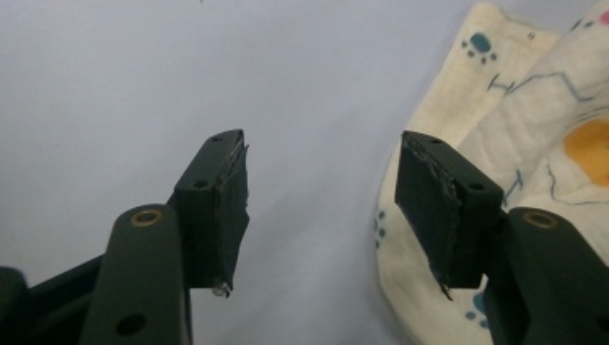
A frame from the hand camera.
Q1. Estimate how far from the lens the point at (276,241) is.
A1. It's about 142 mm away.

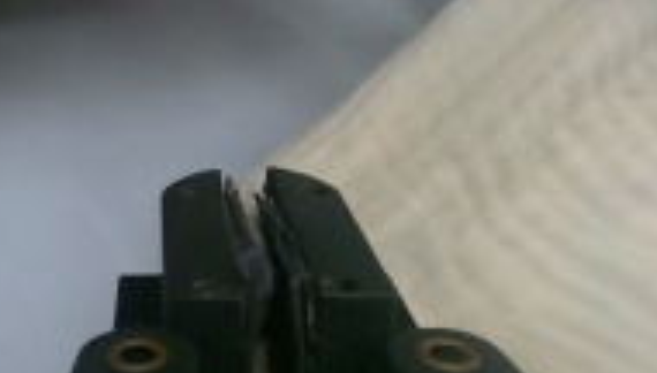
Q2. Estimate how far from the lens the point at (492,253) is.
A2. It's about 141 mm away.

